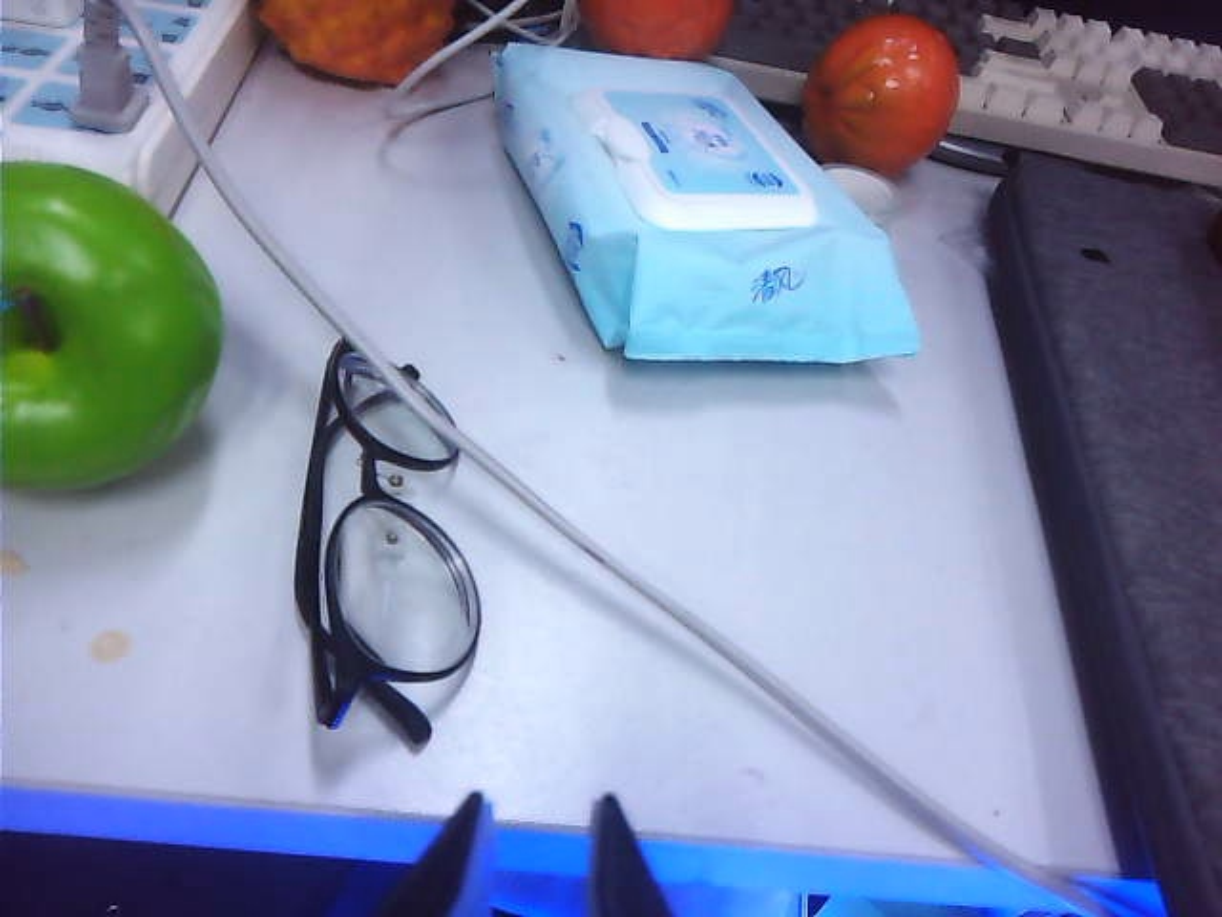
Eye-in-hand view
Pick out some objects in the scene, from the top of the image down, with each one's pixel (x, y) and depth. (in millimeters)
1. white power strip: [209, 46]; 379 mm
2. computer keyboard: [1039, 79]; 515 mm
3. orange bumpy fruit: [884, 92]; 416 mm
4. gray plug: [109, 100]; 307 mm
5. blue wet wipes pack: [684, 220]; 321 mm
6. dark gray fabric case: [1106, 289]; 371 mm
7. green apple: [111, 327]; 208 mm
8. black eyeglasses: [390, 597]; 235 mm
9. white cable: [888, 784]; 223 mm

